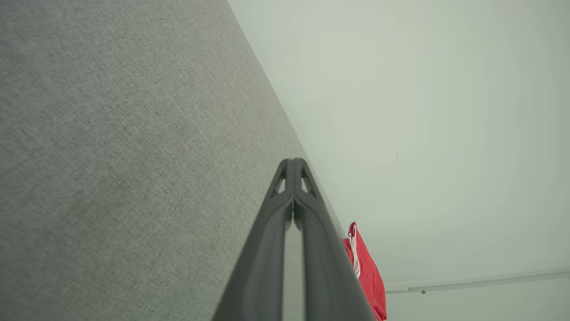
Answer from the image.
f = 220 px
Measured from the camera, the surface at <98, 27> is 138 millimeters away.
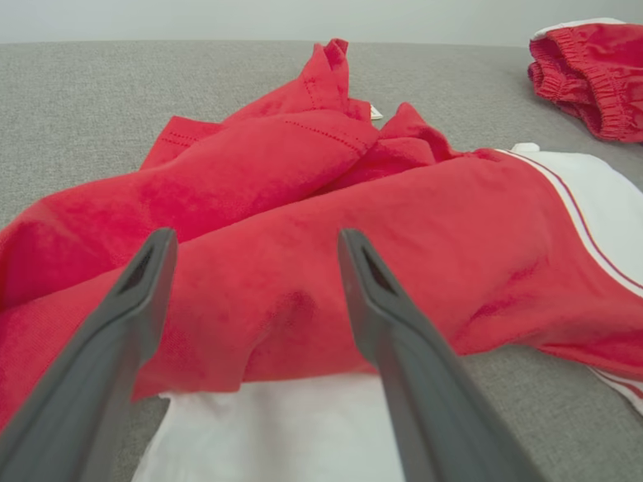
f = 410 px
Measured from the camera, the surface at <349, 386> is 157 millimeters away.
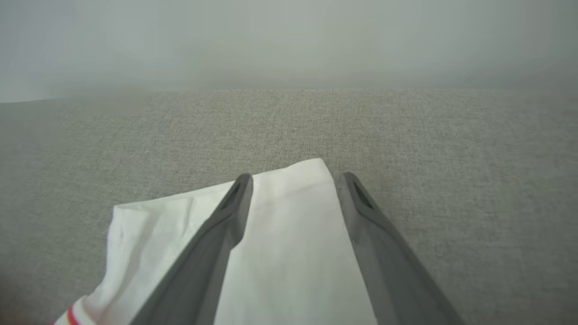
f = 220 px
Measured from the camera, the surface at <356, 138> is 130 millimeters away.
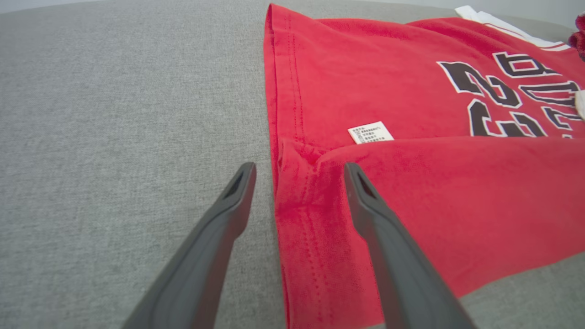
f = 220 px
Measured from the camera, the surface at <503, 247> is 115 millimeters away.
